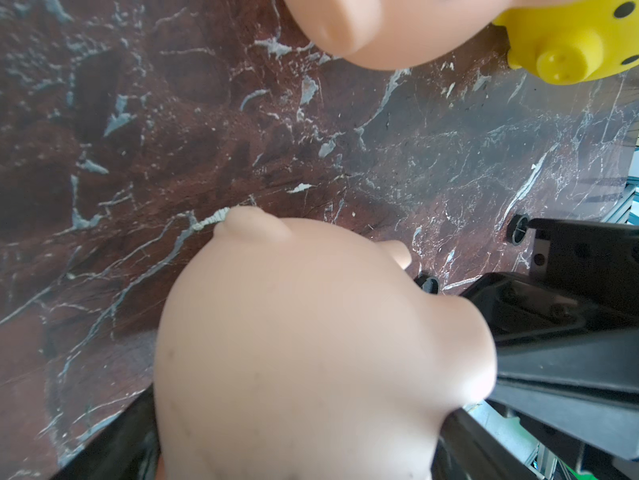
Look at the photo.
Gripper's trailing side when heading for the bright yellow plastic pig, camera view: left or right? Left
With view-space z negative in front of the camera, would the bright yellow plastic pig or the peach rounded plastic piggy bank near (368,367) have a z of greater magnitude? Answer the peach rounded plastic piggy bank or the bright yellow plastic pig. The bright yellow plastic pig
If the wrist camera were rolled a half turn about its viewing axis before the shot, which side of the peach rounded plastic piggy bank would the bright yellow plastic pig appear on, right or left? Left
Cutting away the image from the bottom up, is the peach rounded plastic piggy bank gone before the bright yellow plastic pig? Yes
